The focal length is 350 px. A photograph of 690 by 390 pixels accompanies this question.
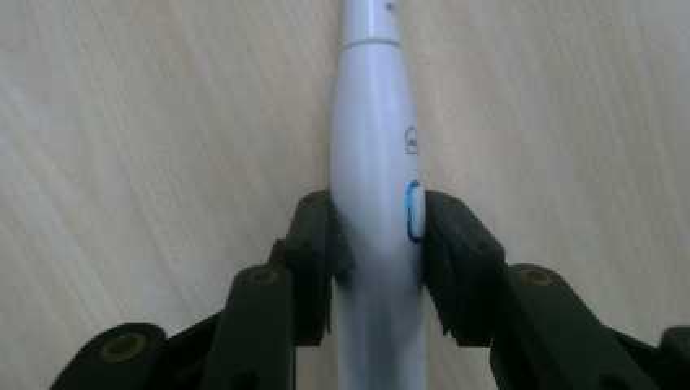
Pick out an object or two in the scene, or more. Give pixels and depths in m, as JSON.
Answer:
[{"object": "toothbrush", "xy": [375, 163], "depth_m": 0.083}]

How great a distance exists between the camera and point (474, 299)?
7.3cm

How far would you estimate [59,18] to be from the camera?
0.346ft

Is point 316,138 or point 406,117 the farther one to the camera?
point 316,138

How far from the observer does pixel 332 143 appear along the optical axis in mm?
94

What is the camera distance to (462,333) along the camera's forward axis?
0.248 feet

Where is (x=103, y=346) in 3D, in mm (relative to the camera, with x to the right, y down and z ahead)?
(-39, 25, 57)

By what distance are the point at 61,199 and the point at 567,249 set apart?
0.167 m

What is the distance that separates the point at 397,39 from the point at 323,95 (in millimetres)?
31

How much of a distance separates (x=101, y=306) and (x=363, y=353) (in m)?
0.092

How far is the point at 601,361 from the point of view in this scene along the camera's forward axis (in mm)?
49

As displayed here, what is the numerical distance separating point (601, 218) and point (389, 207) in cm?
8.1

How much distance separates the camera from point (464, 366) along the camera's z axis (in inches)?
4.79

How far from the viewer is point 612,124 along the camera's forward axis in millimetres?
111

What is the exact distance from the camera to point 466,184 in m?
0.114

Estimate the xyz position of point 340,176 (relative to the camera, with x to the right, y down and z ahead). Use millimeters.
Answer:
(-1, -5, 87)

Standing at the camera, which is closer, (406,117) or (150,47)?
(406,117)

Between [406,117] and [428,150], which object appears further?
[428,150]
